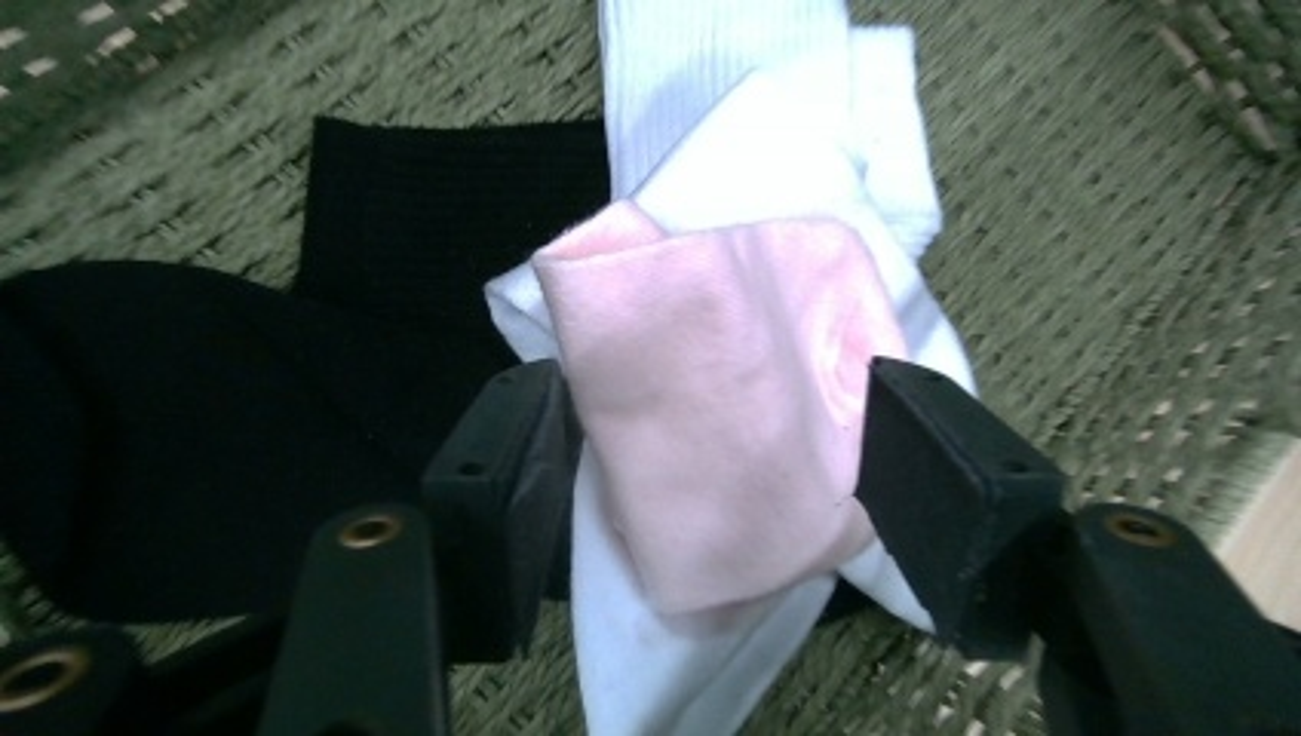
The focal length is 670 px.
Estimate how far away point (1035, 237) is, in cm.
22.1
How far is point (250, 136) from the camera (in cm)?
16.6
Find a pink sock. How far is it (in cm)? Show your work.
Position in the image: (725, 326)
Edges: (696, 233), (803, 579)
Size in the image = sqrt((803 - 696)^2 + (579 - 233)^2) = 362 px
Real size: about 7.7 cm
Depth = focal length * real size / size in the image = 670 * 7.7 / 362 = 14.3 cm
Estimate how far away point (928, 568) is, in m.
0.081
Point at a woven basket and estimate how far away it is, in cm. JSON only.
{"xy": [1112, 265], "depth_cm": 22.7}
